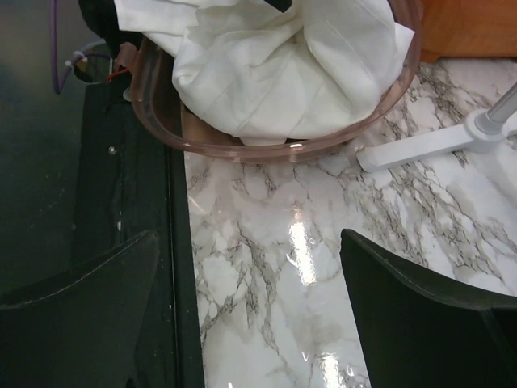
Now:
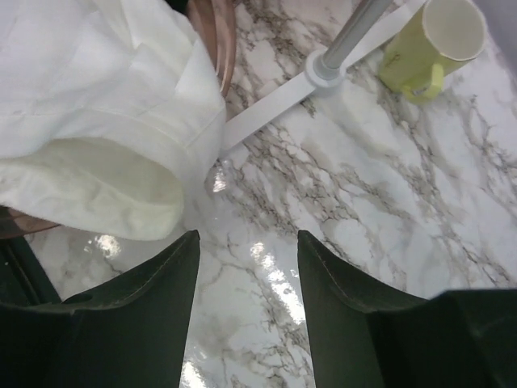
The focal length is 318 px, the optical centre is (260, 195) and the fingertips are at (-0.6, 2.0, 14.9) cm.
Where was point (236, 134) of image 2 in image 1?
[385, 156]
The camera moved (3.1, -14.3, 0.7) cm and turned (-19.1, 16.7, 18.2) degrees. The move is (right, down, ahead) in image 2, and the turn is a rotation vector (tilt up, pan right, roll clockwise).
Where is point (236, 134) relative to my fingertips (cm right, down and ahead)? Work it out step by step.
In image 1: (385, 156)
Lens distortion: small
Without the rotation = (385, 156) rotated by (19.1, -16.7, -18.2) degrees = (259, 21)
Parallax in y = 21 - 134 = -113 px
Pixels from centre = 21 - 195 = -174 px
Depth = (focal length × move down - pixels from centre × move ahead) / parallax = (318 × (-14.3) - (-174) × 0.7) / (-113) = (-4547.4 - (-121.8)) / (-113) = -4425.6 / (-113) = 39.2 cm
Right of the camera = (x - centre x) × depth / focal length = (236 - 260) × 39.2 / 318 = -3.0 cm
Down from the camera = (y - centre y) × depth / focal length = (134 - 195) × 39.2 / 318 = -7.5 cm
Offset = (right, down, depth) - fingertips = (-3.0, -7.5, 39.2) - (-0.6, 2.0, 14.9) = (-2.4, -9.5, 24.3) cm
Between the fingers? no
